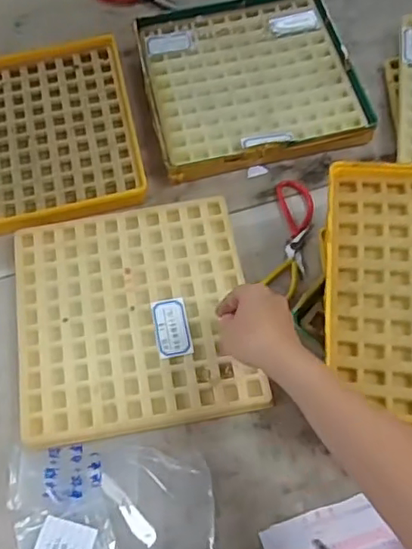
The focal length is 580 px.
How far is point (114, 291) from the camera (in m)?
0.647
